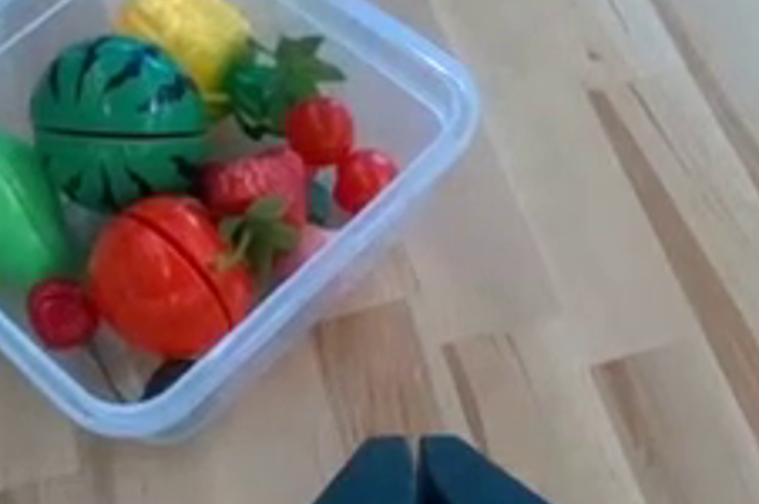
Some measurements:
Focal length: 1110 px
If the image is split into two equal columns numbered 0 and 1 from the left, which holds the striped green melon, column 1 or column 0?
A: column 0
B: column 1
Answer: A
With the camera held level facing north, which way from centre lies the striped green melon, west or east?
A: east
B: west
Answer: B
